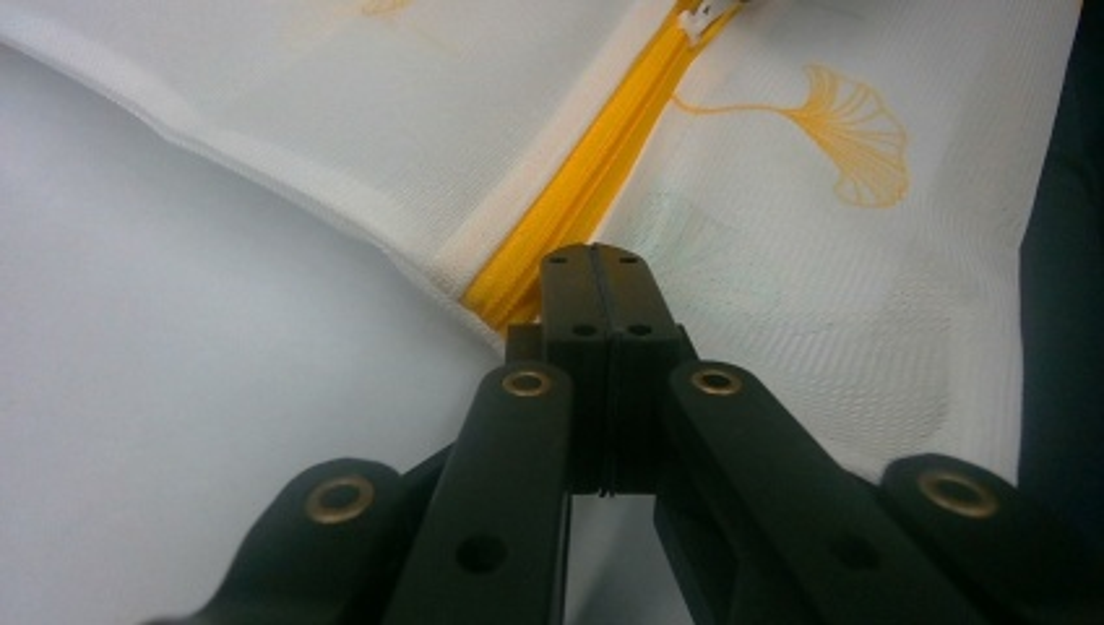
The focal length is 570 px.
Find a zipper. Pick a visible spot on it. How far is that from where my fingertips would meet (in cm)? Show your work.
Where the fingertips would meet: pixel (602, 322), depth ≈ 11.2 cm
Zipper: pixel (561, 220), depth ≈ 10.9 cm
Ahead = object depth - fingertip depth = 10.9 - 11.2 = -0.3 cm
Right of the fingertips ≈ -0.8 cm
Down from the fingertips ≈ -2.0 cm
Straight-line distance = √(ahead² + right² + down²) = √((-0.3)² + (-0.8)² + (-2.0)²) = 2.2 cm
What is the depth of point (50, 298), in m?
0.115
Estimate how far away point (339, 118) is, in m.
0.128
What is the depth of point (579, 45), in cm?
13.9
